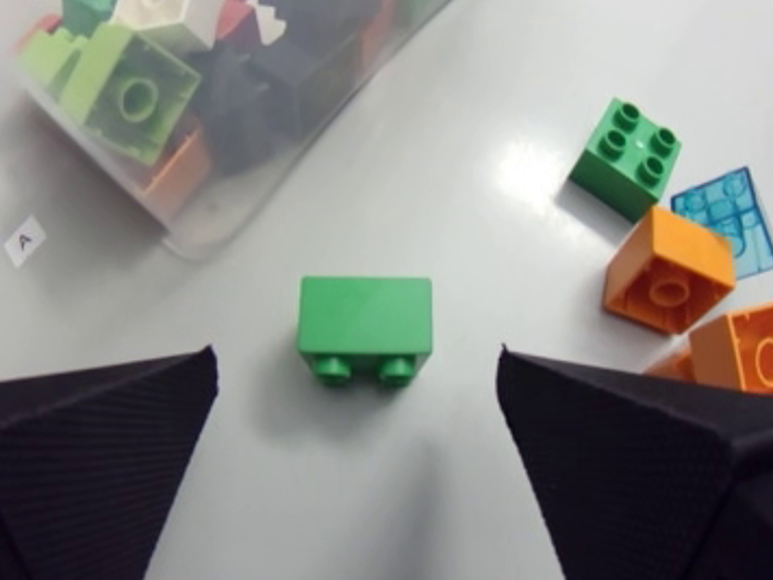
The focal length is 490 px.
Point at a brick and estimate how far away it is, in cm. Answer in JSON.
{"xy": [365, 324], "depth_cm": 11.2}
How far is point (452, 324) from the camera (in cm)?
14.4
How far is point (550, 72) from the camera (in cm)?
18.6
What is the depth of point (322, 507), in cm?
12.3
